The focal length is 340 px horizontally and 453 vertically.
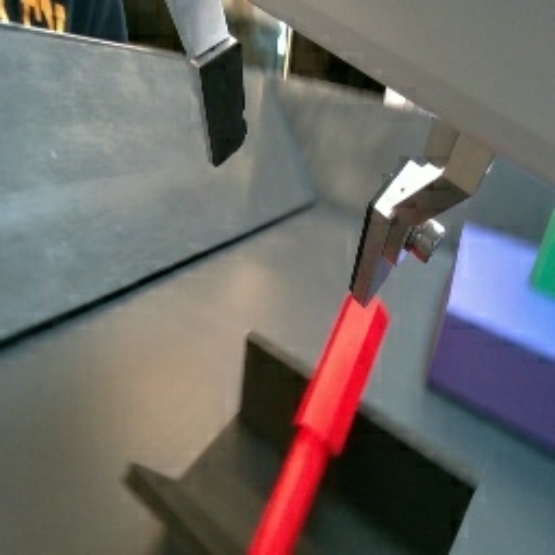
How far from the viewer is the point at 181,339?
0.26 metres

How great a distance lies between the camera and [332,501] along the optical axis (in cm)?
17.2

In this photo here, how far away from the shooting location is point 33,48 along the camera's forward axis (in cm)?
30.2

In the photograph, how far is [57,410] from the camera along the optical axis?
19.6 cm

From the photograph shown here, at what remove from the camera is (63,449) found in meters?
0.18

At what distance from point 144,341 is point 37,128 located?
167 mm

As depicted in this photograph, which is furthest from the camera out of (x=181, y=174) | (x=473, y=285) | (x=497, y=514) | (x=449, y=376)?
(x=181, y=174)

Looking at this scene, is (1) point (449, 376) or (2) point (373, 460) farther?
(1) point (449, 376)

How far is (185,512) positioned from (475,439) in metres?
0.20

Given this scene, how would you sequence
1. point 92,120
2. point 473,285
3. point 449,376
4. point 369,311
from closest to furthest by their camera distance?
point 369,311 → point 449,376 → point 473,285 → point 92,120

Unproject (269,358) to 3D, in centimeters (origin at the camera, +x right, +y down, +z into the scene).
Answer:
(-0.1, 3.3, 18.4)

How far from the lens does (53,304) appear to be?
24.8 cm

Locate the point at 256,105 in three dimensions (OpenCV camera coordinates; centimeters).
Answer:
(-2.4, -21.3, 55.6)

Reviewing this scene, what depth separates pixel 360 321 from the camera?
6.15 inches

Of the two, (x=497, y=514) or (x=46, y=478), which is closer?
(x=46, y=478)

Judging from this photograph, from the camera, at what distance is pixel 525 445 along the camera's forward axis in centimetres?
23.5

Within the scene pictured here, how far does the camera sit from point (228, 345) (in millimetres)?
267

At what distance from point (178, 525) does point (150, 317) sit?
0.579ft

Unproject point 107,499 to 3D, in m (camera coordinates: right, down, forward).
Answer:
(-0.080, 0.081, 0.163)

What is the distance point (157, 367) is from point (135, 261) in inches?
4.02

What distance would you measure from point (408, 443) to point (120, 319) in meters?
0.22

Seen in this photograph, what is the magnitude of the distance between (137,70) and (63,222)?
0.19 metres

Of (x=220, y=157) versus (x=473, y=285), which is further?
(x=473, y=285)
